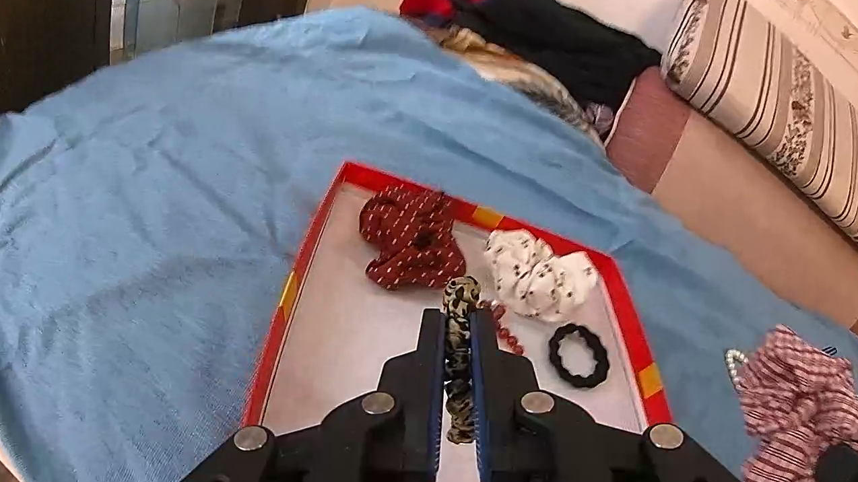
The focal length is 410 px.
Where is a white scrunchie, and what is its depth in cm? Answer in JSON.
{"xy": [541, 274], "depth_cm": 28.6}
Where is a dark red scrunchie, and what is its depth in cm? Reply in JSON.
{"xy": [412, 246], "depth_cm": 27.2}
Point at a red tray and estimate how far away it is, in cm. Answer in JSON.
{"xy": [634, 342], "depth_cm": 31.2}
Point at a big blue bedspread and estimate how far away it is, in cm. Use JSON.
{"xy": [147, 194], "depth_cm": 23.6}
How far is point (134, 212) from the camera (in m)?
0.220
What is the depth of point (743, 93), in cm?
53.9
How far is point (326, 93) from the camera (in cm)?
45.7
